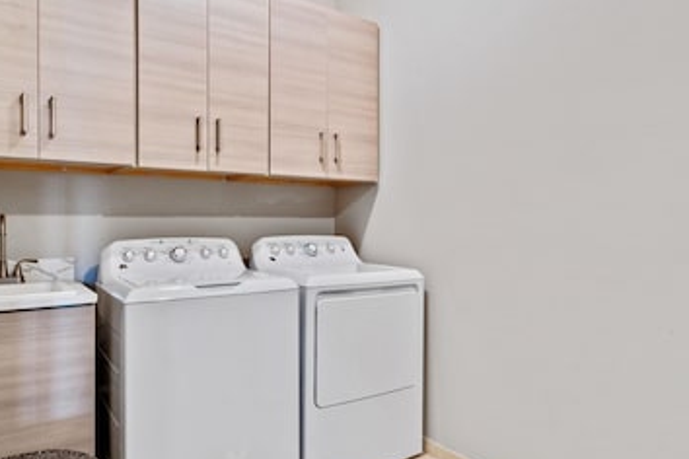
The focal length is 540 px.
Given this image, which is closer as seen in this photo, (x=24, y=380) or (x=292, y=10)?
(x=24, y=380)

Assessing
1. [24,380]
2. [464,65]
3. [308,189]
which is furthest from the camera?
[308,189]

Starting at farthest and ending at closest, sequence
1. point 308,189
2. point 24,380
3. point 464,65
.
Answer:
point 308,189
point 464,65
point 24,380

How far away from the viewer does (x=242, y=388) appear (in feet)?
7.15

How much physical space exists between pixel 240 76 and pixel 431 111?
950mm

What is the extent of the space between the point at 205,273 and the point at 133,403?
794mm

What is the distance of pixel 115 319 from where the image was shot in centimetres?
208

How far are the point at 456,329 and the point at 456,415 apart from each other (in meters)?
0.41

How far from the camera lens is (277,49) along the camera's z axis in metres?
2.70

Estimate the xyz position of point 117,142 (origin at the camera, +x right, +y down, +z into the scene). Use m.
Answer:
(-0.94, -0.36, 2.29)

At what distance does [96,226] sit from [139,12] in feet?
3.35

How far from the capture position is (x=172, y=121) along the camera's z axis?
2.40 m

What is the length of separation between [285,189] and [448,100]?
114 cm

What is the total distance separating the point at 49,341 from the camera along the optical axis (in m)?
1.95

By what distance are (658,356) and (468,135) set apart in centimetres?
121

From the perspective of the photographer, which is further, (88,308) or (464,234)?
(464,234)

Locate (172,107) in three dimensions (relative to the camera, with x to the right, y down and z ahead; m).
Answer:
(-0.76, -0.54, 2.40)

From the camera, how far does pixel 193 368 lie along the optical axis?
2069 mm

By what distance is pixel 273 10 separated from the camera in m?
2.68

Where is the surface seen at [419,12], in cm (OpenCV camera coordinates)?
(39, -113, 277)

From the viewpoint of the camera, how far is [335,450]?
2451mm

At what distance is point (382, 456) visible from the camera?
2587 millimetres

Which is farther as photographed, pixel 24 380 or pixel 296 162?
pixel 296 162
